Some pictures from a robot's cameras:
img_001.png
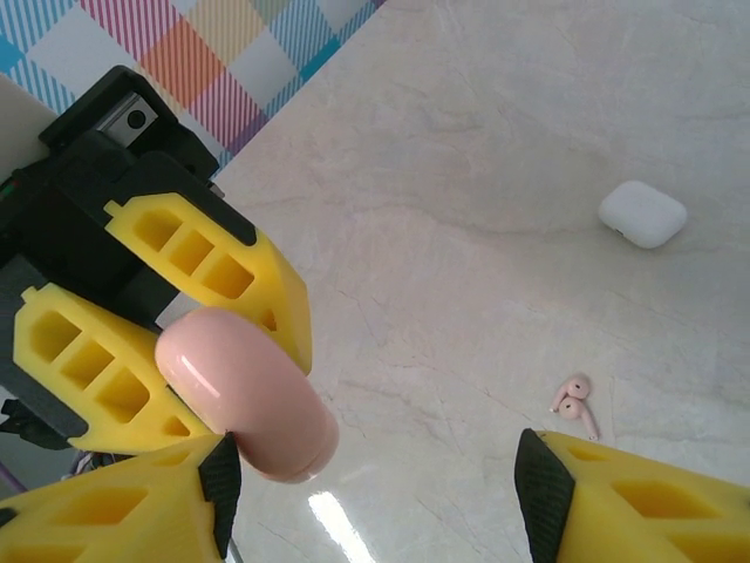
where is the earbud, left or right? right
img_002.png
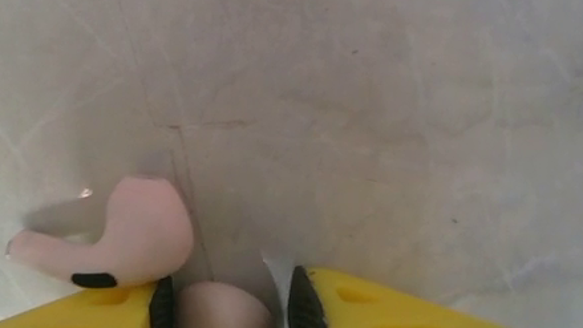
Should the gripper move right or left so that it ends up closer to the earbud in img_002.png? left
